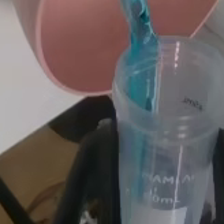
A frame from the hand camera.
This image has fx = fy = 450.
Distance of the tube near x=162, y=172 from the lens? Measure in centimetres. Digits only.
12.1
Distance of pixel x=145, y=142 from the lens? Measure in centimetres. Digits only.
11.7
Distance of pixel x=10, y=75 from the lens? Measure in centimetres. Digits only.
34.3
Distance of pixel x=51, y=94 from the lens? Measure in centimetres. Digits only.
39.3
